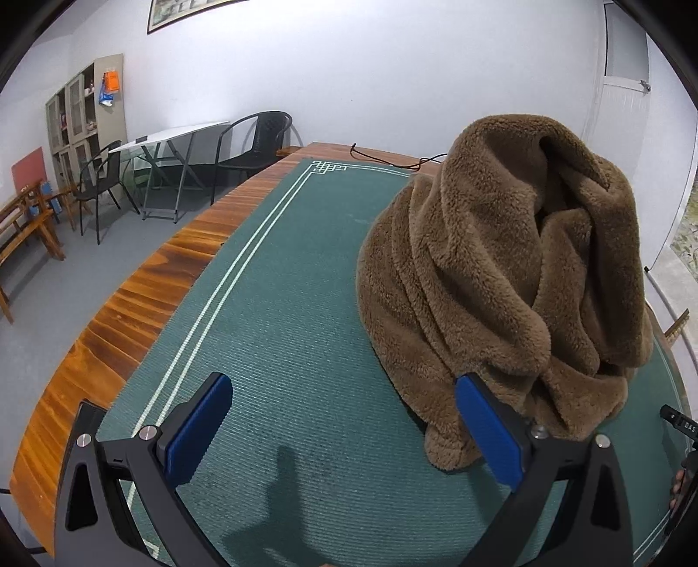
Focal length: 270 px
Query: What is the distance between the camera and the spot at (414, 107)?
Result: roughly 150.5 cm
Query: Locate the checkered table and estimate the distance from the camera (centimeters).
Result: not in the image
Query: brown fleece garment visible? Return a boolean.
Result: true
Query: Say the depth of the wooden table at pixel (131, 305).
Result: roughly 20.3 cm
